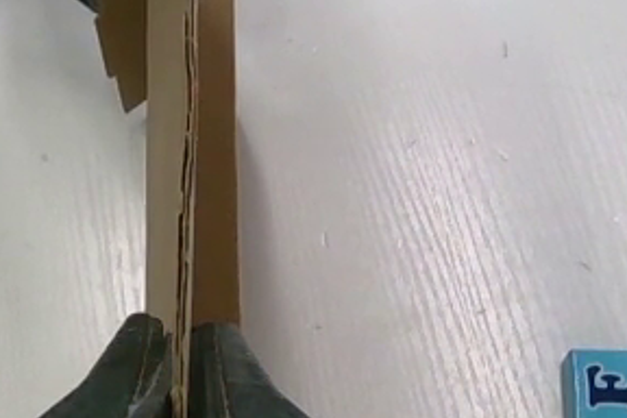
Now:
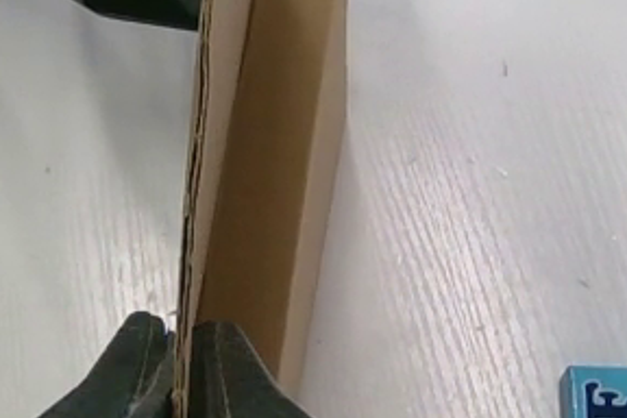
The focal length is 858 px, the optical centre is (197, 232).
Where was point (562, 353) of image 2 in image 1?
[564, 336]
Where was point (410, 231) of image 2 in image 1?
[410, 215]
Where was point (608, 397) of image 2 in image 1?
[610, 380]
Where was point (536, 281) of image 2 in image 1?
[537, 264]
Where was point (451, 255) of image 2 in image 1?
[452, 239]
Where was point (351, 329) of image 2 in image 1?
[351, 314]
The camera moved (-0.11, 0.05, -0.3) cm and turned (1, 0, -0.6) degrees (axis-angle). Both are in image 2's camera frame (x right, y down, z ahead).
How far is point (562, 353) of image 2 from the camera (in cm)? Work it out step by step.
Match in image 1: (564, 336)
Lens distortion: small
With the camera's turn undone = (564, 336) rotated by (-1, 0, 0.6) degrees = (564, 355)
Disparity in x = 564 - 562 = 2 px, too small to triangulate
Estimated depth: about 34.7 cm
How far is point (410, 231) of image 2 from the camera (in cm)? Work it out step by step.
Match in image 1: (410, 215)
Lens distortion: small
With the camera's turn undone = (410, 215) rotated by (-1, 0, 0.6) degrees = (410, 232)
Disparity in y = 232 - 231 = 1 px, too small to triangulate
Estimated depth: about 38.1 cm
